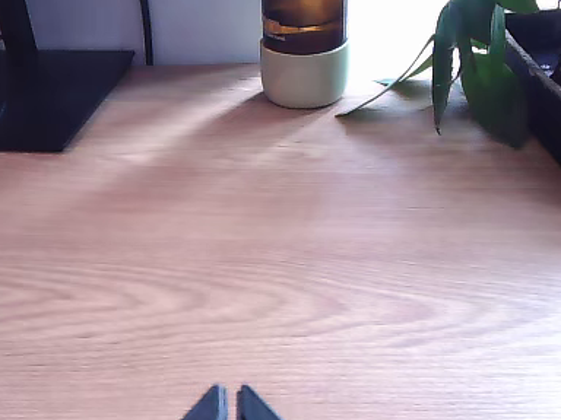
Taking pixel <62, 352> as the reference, pixel <396, 231> is farther away by 7.1 cm.
From the camera's viewpoint, the closer of pixel <70, 229> and pixel <314, 403> is pixel <314, 403>.
The distance between the lens and pixel <469, 315> is 29.5 cm.
Comparing how far pixel <547, 290> and pixel <560, 204> are from the camera, the farther is pixel <560, 204>.
distance from pixel <396, 231> to pixel <314, 403> is roughly 12.6 cm
